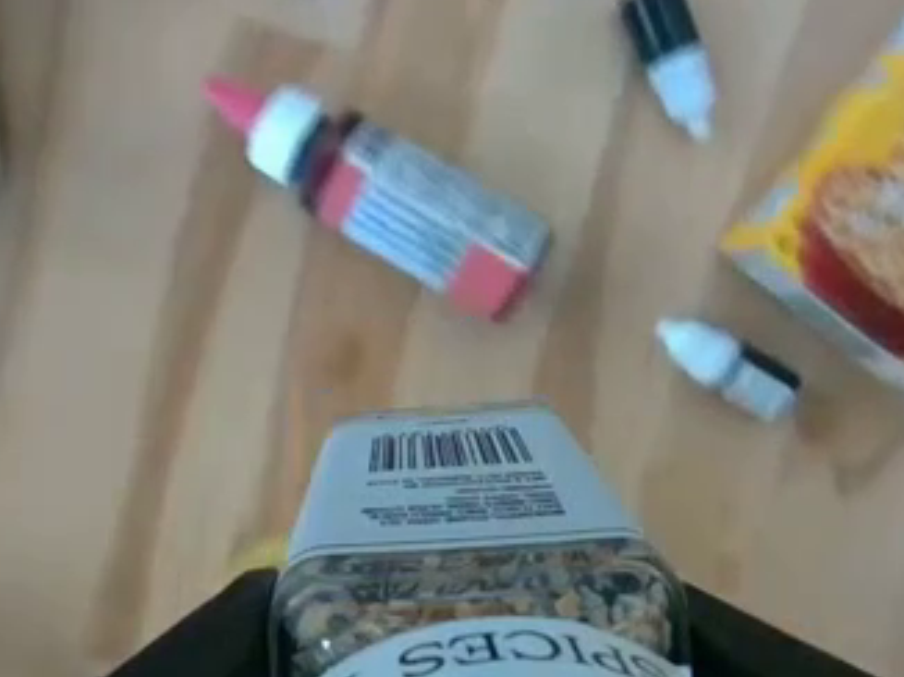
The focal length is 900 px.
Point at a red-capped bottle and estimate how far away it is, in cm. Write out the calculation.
Location: (411, 209)
Endpoints: (208, 81), (528, 281)
Apparent size = sqrt((528 - 208)^2 + (281 - 81)^2) = 377 px
Actual size: about 11.6 cm
Distance from the camera = focal length * actual size / apparent size = 900 * 11.6 / 377 = 27.7 cm
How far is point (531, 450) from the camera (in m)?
0.12
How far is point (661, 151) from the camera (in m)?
0.30
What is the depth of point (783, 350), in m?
0.31
